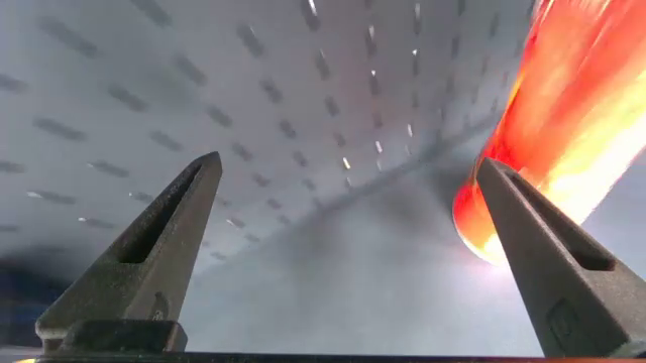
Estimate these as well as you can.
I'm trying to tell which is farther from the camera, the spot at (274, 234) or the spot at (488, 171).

The spot at (274, 234).

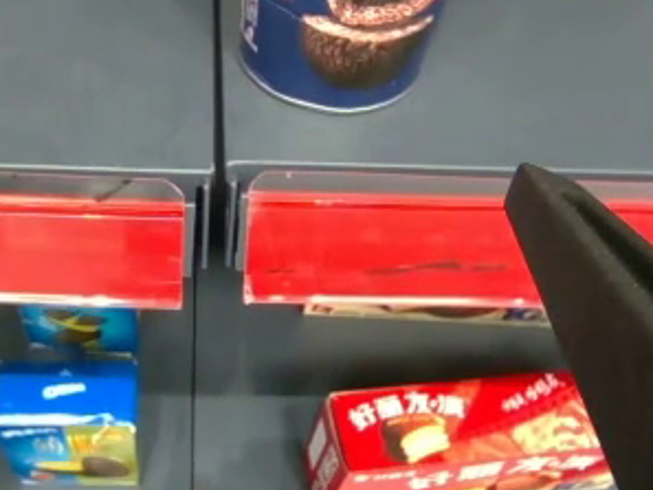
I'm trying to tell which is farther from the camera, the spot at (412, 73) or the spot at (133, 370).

The spot at (133, 370).

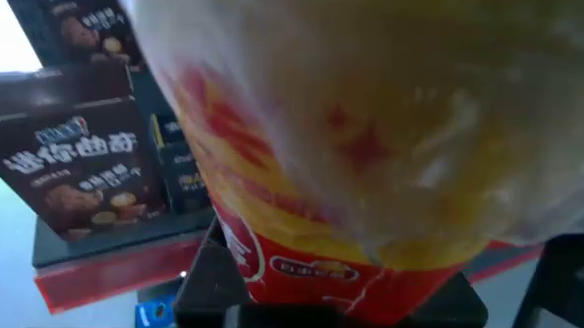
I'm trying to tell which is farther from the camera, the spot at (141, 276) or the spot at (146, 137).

The spot at (141, 276).

